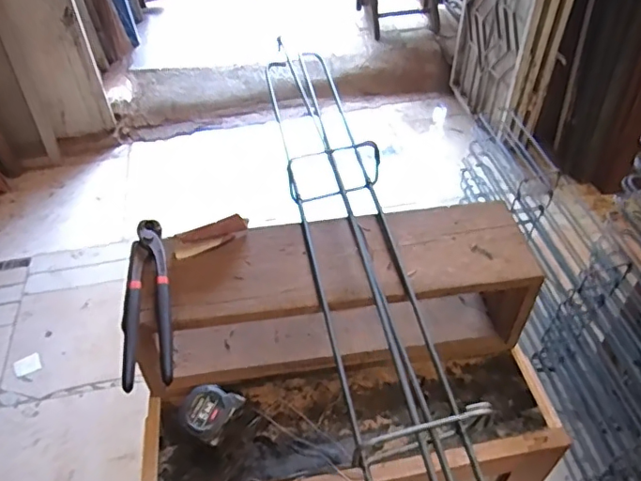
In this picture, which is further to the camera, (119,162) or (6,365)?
(119,162)

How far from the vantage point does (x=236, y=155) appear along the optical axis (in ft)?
8.368

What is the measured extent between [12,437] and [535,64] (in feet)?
7.707

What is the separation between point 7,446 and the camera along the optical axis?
1.630 metres

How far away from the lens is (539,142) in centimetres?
250.9

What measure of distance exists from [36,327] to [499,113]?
2088 millimetres

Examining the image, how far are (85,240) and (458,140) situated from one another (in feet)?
6.225

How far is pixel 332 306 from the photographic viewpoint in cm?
59.9

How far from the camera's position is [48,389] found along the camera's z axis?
1.739 m

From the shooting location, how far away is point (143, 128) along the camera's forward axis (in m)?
2.776

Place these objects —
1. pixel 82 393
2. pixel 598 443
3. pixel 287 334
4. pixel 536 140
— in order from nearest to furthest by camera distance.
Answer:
1. pixel 287 334
2. pixel 598 443
3. pixel 82 393
4. pixel 536 140

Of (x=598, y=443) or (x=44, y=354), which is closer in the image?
(x=598, y=443)

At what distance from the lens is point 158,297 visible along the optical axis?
1.952 ft

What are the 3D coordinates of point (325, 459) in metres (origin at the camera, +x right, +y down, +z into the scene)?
(0.005, 0.254, 0.620)

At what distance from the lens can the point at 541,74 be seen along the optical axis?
227.3 centimetres

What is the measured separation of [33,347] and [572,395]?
177.5 cm

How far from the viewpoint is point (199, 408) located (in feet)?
2.069

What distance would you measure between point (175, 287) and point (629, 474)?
1338 millimetres

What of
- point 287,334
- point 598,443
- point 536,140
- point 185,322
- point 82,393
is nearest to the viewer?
point 185,322

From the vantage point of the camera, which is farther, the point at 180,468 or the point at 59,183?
the point at 59,183

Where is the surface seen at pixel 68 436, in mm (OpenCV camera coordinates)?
(-766, 594, 1627)

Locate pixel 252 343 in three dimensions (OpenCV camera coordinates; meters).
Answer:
(-0.089, 0.136, 0.709)

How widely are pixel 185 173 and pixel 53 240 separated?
633mm
